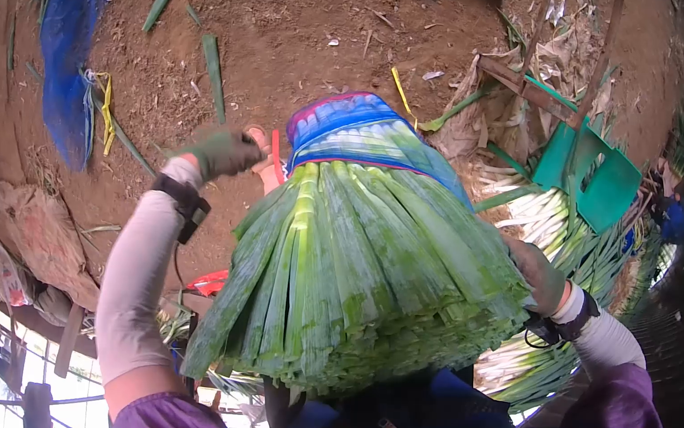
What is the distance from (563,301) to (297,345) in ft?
0.983

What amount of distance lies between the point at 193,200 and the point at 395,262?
9.62 inches

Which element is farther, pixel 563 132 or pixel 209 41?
pixel 563 132

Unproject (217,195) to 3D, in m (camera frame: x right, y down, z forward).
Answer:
(-0.413, -0.059, 0.850)

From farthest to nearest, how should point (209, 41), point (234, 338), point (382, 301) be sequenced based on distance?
point (209, 41)
point (234, 338)
point (382, 301)

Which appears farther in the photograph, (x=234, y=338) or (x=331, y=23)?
(x=331, y=23)

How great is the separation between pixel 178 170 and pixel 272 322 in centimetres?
20.2

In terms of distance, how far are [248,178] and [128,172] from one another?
1.483 feet

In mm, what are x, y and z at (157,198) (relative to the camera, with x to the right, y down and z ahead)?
(-203, -14, 255)

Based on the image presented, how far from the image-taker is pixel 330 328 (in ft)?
0.736

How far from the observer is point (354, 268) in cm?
21.5

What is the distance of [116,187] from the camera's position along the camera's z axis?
0.769 m

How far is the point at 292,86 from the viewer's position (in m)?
0.645

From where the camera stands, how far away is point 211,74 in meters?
0.568

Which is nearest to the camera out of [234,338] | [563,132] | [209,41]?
[234,338]

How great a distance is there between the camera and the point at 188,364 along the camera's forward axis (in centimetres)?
15.3

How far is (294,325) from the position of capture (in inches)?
9.22

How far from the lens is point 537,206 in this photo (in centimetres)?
80.8

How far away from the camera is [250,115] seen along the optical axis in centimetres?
68.1

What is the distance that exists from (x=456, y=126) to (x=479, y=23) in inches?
13.88

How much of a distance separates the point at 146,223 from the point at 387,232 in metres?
0.252

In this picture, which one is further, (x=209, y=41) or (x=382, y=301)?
(x=209, y=41)

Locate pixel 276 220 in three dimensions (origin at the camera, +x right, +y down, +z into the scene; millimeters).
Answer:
(-83, 9, 342)
